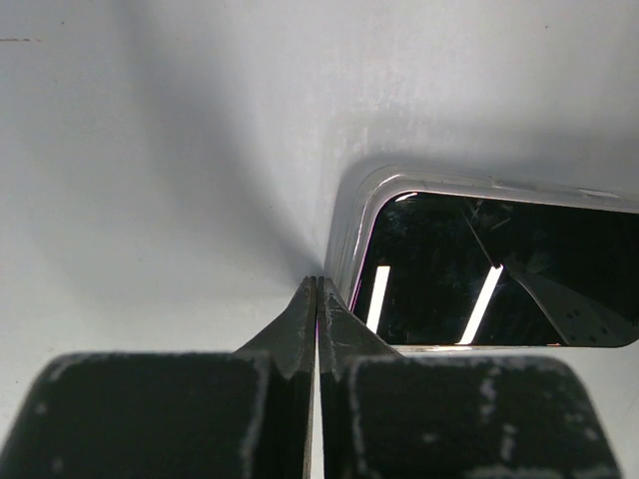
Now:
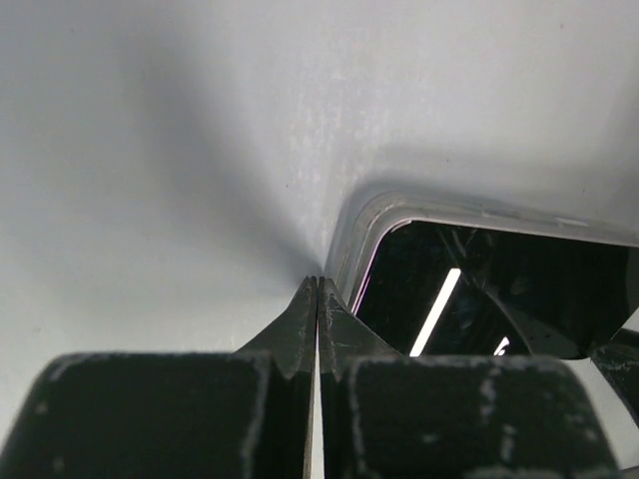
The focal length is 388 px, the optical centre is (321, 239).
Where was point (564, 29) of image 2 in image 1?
[544, 33]
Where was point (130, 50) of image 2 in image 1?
[111, 93]
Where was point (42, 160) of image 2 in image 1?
[43, 195]
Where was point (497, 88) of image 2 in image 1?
[477, 97]
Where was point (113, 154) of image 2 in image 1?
[105, 186]
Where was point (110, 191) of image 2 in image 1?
[105, 219]
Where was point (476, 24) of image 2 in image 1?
[447, 37]
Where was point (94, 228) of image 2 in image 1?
[94, 253]
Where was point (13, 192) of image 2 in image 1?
[21, 225]
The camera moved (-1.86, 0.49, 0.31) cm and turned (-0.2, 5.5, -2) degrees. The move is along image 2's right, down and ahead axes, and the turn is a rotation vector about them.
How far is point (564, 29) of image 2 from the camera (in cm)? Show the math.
Same point in image 1: (544, 33)
Lens distortion: small
Corrected for the turn = (544, 33) rotated by (0.2, -5.5, 2) degrees = (504, 48)
Shift in x = 504 − 564 = -60 px
Pixels from centre = 504 − 321 = 183 px
Depth = (focal length × move right − pixels from centre × move ahead) ÷ shift = (388 × (-1.86) − 183 × 0.31) ÷ (-60) = (-721.68 − 56.73) ÷ (-60) = -778.41 ÷ (-60) = 13.0 cm
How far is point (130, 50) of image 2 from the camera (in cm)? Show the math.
Same point in image 1: (111, 93)
Lens distortion: small
Corrected for the turn = (111, 93) rotated by (0.2, -5.5, 2) degrees = (65, 74)
Shift in x = 65 − 130 = -65 px
Pixels from centre = 65 − 321 = -256 px
Depth = (focal length × move right − pixels from centre × move ahead) ÷ shift = (388 × (-1.86) − (-256) × 0.31) ÷ (-65) = (-721.68 − (-79.36)) ÷ (-65) = -642.32 ÷ (-65) = 9.9 cm
